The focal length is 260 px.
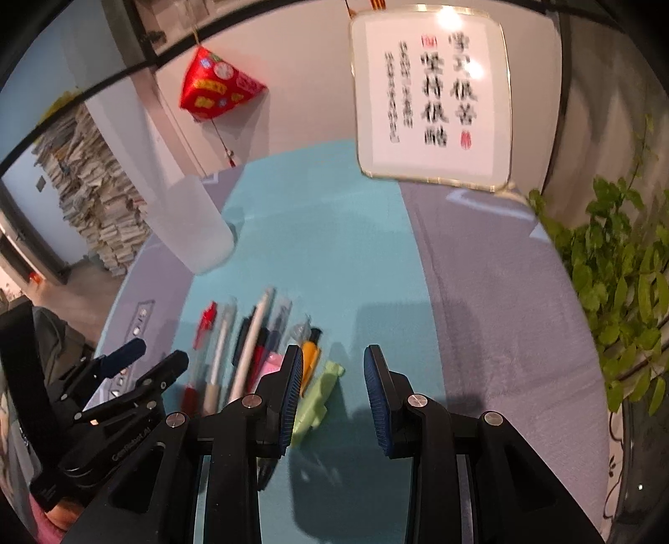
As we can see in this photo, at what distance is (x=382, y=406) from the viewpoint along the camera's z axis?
78 mm

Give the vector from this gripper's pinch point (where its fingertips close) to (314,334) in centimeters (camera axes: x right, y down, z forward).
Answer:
(-1.5, 0.2, 6.9)

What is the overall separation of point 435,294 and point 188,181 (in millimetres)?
272

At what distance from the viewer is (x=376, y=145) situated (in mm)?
282

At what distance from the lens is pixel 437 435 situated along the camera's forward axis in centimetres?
5.9

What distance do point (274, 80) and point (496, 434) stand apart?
0.683 m

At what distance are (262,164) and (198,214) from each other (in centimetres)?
23.4

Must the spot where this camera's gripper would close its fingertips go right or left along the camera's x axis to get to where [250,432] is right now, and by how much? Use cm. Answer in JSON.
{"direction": "left", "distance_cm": 2.6}

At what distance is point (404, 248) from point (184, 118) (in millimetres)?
704

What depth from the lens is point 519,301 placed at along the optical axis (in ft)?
0.565

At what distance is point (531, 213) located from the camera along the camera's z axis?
0.218m

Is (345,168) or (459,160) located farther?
(345,168)

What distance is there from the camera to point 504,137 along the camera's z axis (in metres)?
0.209

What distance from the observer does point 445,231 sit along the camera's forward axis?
0.233 m

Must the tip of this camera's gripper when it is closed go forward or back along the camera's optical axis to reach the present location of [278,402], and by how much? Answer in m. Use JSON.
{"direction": "back", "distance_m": 0.050}

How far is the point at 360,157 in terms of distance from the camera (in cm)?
29.9

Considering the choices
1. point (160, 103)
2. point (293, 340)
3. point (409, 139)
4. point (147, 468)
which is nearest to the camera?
point (147, 468)

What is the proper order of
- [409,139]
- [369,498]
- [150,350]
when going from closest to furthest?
[369,498]
[150,350]
[409,139]

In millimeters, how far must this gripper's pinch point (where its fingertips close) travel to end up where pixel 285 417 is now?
55

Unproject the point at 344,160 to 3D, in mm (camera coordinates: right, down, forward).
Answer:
(18, -188, 354)

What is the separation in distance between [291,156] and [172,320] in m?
0.325

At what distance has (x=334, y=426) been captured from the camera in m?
0.156

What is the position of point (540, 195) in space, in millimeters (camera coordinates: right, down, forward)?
(464, -202, 411)

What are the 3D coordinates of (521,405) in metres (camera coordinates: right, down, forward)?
(0.130, 0.082, 0.128)

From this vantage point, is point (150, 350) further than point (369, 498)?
Yes

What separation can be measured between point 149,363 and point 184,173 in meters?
0.620

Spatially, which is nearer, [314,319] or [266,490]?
[266,490]
